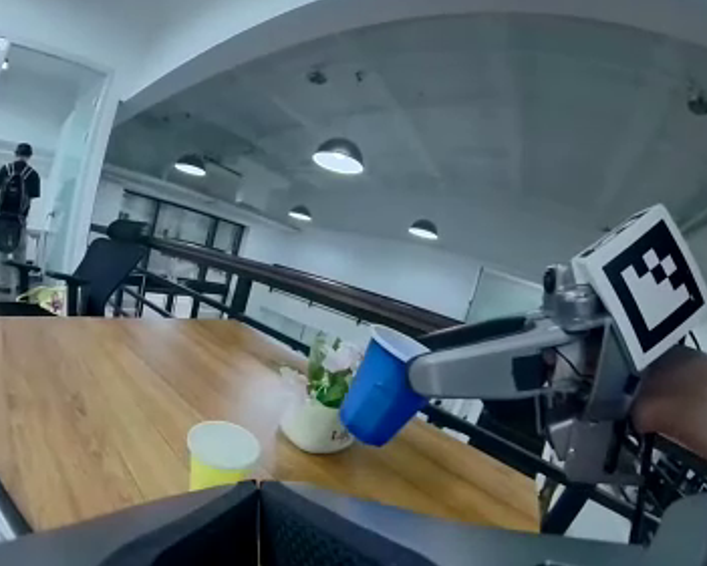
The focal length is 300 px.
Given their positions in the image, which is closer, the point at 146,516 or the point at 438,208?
the point at 146,516

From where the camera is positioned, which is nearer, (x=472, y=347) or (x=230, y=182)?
(x=472, y=347)

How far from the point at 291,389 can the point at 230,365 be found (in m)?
0.300

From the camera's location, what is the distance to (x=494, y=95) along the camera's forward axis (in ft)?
9.901

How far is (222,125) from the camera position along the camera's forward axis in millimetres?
4588

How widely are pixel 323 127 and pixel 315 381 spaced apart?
15.394 feet

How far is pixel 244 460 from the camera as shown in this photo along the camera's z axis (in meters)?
0.246

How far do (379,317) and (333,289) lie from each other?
0.187 m

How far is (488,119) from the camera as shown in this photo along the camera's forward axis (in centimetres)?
344.6

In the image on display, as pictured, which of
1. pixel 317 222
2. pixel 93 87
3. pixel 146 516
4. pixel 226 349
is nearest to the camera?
pixel 146 516

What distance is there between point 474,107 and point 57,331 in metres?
4.040

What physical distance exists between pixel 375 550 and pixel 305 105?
4.595 m

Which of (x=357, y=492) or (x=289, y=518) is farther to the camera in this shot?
(x=357, y=492)

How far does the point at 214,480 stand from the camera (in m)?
0.226

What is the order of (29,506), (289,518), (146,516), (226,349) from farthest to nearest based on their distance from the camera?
(226,349), (29,506), (289,518), (146,516)

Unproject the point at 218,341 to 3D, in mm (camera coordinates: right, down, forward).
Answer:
(-359, 154, 752)

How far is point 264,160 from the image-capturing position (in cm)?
561.4

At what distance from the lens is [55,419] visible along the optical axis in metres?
0.229

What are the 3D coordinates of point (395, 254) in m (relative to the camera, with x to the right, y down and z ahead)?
(0.806, -0.537, 6.075)

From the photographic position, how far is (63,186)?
216.4cm

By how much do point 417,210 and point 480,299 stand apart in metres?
1.991

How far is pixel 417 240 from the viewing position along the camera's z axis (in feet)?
19.761

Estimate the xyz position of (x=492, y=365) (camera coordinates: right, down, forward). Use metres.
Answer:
(0.081, 0.044, 0.174)
